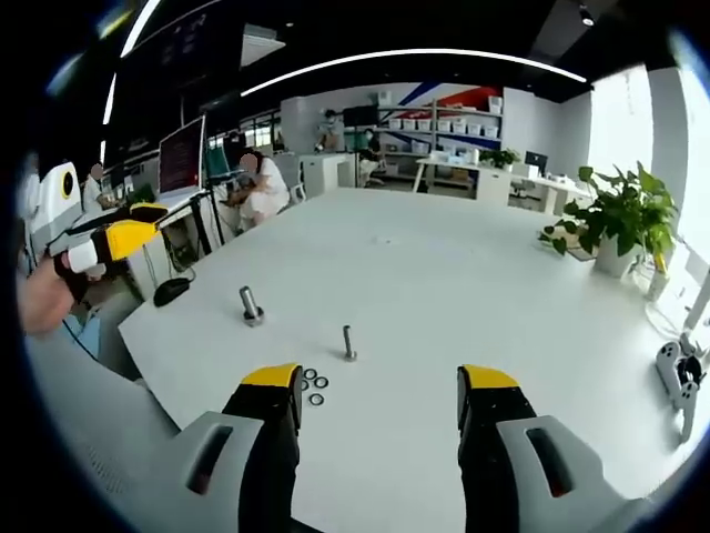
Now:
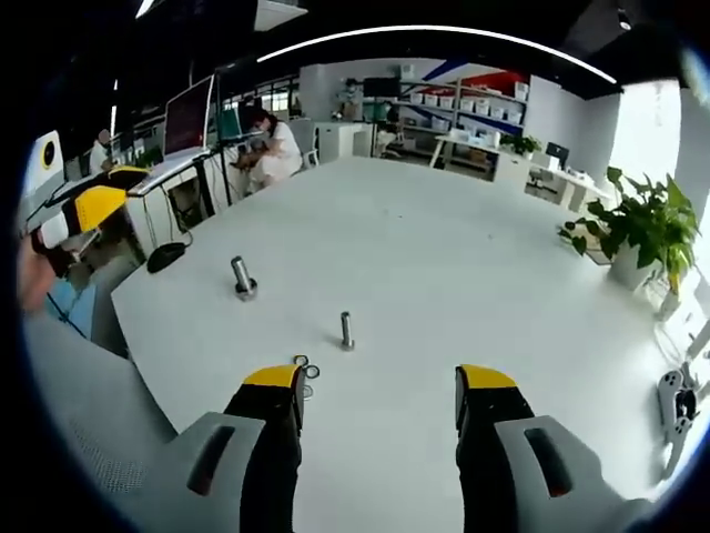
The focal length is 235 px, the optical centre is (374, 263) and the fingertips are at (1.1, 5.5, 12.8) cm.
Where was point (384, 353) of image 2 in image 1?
[384, 361]
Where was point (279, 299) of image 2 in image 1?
[284, 321]
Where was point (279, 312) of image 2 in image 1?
[285, 333]
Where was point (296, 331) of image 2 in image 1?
[302, 348]
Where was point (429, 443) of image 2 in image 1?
[430, 445]
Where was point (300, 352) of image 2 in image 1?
[308, 366]
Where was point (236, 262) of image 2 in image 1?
[244, 292]
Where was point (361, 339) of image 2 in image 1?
[362, 351]
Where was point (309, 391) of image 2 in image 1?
[319, 399]
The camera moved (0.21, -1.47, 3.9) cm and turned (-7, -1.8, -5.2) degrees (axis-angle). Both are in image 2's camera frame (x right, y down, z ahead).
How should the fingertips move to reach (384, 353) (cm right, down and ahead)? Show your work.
In image 1: (384, 361)
Lens distortion: small
With the camera's turn undone = (384, 361) rotated by (7, 1.8, 5.2) degrees = (384, 330)
Disparity in y = 330 - 353 = -23 px
Pixels from centre = 330 - 263 = 67 px
Depth = (focal length * move down - pixels from centre * move ahead) / disparity = (235 * (-1.47) - 67 * 3.9) / (-23) = (-345.45 - 261.3) / (-23) = -606.75 / (-23) = 26.4 cm
Right of the camera ~ 1.2 cm
Down from the camera ~ 10.6 cm
From the fingertips = (right, down, depth) - fingertips = (1.2, 10.6, 26.4) - (1.1, 5.5, 12.8) = (0.1, 5.1, 13.6) cm
Would the fingertips close on that exact spot? no
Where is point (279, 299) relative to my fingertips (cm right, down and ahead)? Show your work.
In image 1: (284, 321)
Lens distortion: too large to triangulate
Depth by eye ~ 33.3 cm
Right of the camera ~ -14.5 cm
Down from the camera ~ 5.4 cm
From the fingertips = (right, down, depth) - fingertips = (-14.5, 5.4, 33.3) - (1.1, 5.5, 12.8) = (-15.6, -0.1, 20.5) cm
Would the fingertips close on that exact spot? no
